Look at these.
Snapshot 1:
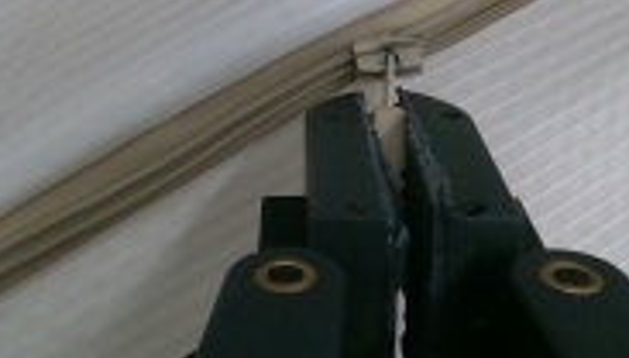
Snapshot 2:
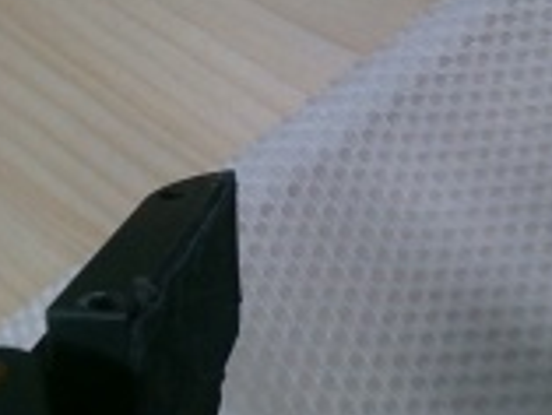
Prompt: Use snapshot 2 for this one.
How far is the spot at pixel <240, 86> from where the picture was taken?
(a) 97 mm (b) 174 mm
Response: b

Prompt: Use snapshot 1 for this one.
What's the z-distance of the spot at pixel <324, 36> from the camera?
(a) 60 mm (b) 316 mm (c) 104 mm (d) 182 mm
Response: c

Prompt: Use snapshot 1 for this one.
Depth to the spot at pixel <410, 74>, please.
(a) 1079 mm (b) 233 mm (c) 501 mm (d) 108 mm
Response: d

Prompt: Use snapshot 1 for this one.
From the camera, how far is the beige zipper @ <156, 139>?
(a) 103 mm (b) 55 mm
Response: a

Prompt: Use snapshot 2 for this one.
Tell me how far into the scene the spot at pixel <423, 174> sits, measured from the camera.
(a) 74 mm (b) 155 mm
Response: b

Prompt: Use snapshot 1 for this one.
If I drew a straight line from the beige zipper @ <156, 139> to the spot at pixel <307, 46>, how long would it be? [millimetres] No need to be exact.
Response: 25 mm.

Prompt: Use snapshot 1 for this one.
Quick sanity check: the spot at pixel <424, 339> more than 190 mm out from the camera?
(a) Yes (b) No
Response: b

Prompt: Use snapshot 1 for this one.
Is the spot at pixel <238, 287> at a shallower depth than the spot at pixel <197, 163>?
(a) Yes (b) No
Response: a

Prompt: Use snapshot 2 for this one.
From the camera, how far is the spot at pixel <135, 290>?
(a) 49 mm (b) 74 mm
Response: b

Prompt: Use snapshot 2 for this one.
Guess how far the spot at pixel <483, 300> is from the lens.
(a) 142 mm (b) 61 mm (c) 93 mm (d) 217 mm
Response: a

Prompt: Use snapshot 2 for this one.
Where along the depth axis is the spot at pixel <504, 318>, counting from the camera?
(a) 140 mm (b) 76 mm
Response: a

